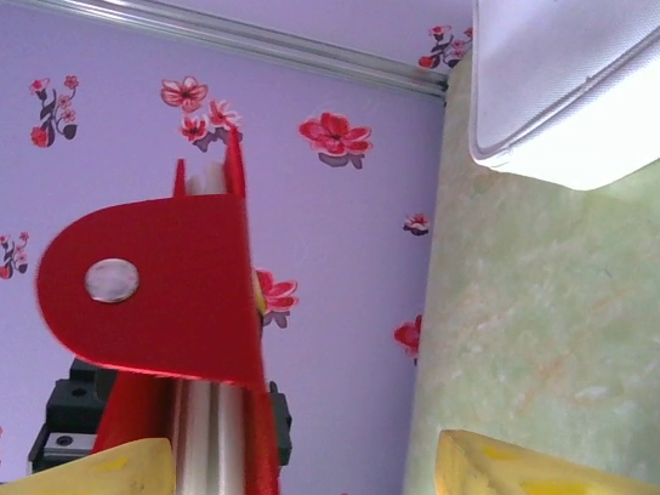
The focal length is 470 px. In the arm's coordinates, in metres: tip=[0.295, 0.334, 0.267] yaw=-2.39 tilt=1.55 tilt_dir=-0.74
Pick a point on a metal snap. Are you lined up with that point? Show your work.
Metal snap: pixel (112, 280)
Spot straight below the gripper: (304, 457)
Offset right in the picture ≈ 0.021 m (measured in the arm's xy plane; from this camera angle, the point appears left of the landing spot)
Offset up in the picture ≈ 0.016 m
Picture right, in the arm's axes = (cos(yaw), sin(yaw)) = (cos(-2.39), sin(-2.39)) = (-0.731, -0.683)
Picture up, in the arm's axes = (-sin(yaw), cos(yaw)) = (0.683, -0.731)
Move = offset right × picture right + offset up × picture up = 0.021 × (-0.731, -0.683) + 0.016 × (0.683, -0.731) = (-0.004, -0.026) m
Target = tip + move = (0.295, 0.334) + (-0.004, -0.026) = (0.291, 0.308) m
Distance to move = √((-0.004)² + (-0.026)²) = 0.026 m
Lined up (within 0.02 m)? 0.026 ≥ 0.02, so no
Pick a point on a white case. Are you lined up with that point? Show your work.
White case: pixel (584, 78)
Spot straight below the gripper: (304, 457)
Offset right in the picture ≈ 0.079 m
Offset up in the picture ≈ 0.227 m
Picture right, in the arm's axes = (cos(yaw), sin(yaw)) = (cos(-2.39), sin(-2.39)) = (-0.731, -0.683)
Picture up, in the arm's axes = (-sin(yaw), cos(yaw)) = (0.683, -0.731)
Move = offset right × picture right + offset up × picture up = 0.079 × (-0.731, -0.683) + 0.227 × (0.683, -0.731) = (0.097, -0.220) m
Target = tip + move = (0.295, 0.334) + (0.097, -0.220) = (0.392, 0.114) m
Distance to move = √(0.097² + (-0.220)²) = 0.240 m
Lined up (within 0.02 m)? 0.240 ≥ 0.02, so no
